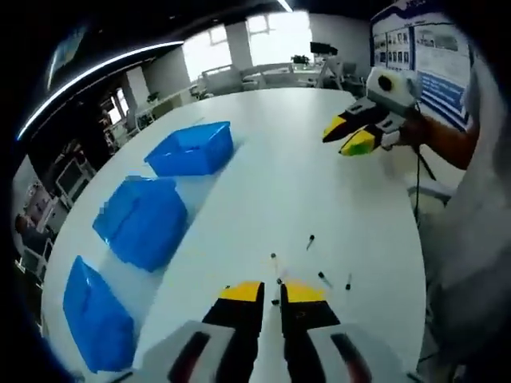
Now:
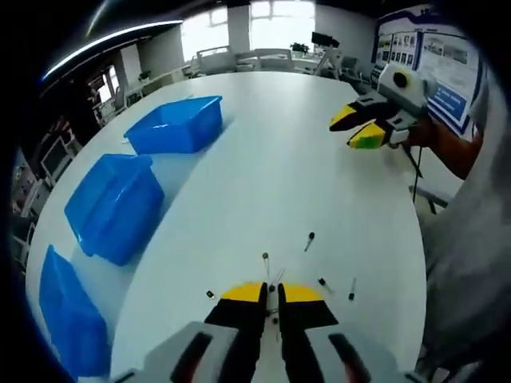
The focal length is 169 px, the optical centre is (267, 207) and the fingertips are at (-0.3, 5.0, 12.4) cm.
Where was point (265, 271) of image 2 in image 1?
[274, 268]
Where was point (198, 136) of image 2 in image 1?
[213, 159]
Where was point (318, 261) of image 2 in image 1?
[319, 258]
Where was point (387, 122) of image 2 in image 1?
[376, 127]
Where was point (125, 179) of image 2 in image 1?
[151, 199]
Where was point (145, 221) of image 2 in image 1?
[172, 234]
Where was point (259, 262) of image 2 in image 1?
[268, 261]
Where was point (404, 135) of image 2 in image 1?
[395, 136]
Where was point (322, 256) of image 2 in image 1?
[323, 254]
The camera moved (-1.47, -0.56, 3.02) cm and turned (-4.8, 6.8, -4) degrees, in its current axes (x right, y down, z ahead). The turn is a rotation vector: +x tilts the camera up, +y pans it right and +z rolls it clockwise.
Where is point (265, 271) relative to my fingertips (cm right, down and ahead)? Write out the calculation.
Same point in image 1: (274, 268)
Lens distortion: small
With the camera's turn undone = (274, 268) rotated by (4.8, -6.8, 4) degrees = (250, 252)
Disparity in y = 252 - 271 = -19 px
Pixels from centre = 252 - 207 = 45 px
Depth = (focal length × move down - pixels from centre × move ahead) / disparity = (169 × (-0.56) - 45 × 3.02) / (-19) = (-94.64 - 135.9) / (-19) = -230.54 / (-19) = 12.1 cm
Right of the camera ≈ -0.2 cm
Down from the camera ≈ 4.8 cm
From the fingertips = (right, down, depth) - fingertips = (-0.2, 4.8, 12.1) - (-0.3, 5.0, 12.4) = (0.1, -0.2, -0.3) cm
Between the fingers? yes
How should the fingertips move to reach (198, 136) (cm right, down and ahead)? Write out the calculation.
Same point in image 1: (213, 159)
Lens distortion: too large to triangulate
Depth by eye ≈ 21.3 cm
Right of the camera ≈ -10.1 cm
Down from the camera ≈ -10.4 cm
From the fingertips = (right, down, depth) - fingertips = (-10.1, -10.4, 21.3) - (-0.3, 5.0, 12.4) = (-9.8, -15.4, 8.9) cm
Between the fingers? no
